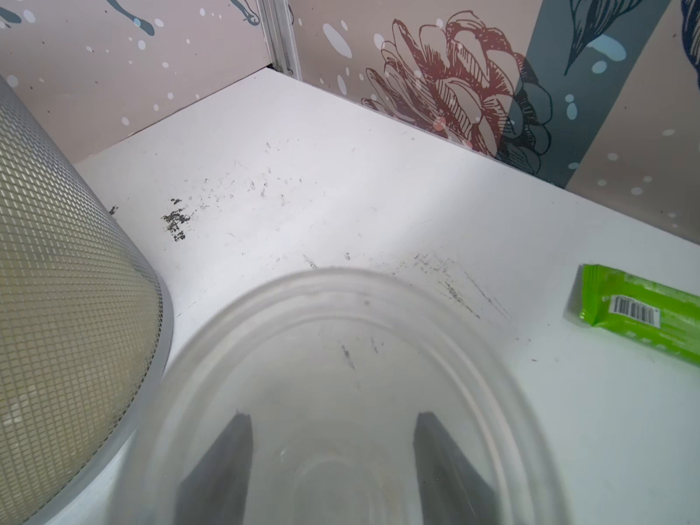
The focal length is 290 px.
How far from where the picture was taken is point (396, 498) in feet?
0.554

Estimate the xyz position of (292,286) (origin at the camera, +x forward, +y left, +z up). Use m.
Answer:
(0.252, 0.051, -0.019)

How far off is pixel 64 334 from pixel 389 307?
0.202 meters

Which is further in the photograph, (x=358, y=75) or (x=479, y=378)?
(x=358, y=75)

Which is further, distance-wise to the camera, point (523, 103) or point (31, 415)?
point (523, 103)

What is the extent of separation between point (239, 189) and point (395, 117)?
0.282 meters

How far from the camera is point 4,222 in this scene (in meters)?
0.124

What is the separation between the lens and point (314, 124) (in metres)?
0.395

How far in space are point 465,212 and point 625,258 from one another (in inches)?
4.89

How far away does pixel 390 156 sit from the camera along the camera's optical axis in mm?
346

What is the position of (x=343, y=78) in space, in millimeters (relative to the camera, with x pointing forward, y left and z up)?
(497, 13, 291)

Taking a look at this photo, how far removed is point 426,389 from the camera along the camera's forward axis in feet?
0.659

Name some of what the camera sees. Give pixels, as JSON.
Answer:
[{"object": "empty-looking clear jar", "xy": [348, 296]}]

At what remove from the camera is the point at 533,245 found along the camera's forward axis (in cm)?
26.2

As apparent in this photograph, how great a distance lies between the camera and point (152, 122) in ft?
1.527

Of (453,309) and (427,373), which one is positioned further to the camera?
(453,309)

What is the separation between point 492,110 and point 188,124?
416 mm

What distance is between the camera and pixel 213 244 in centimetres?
28.4
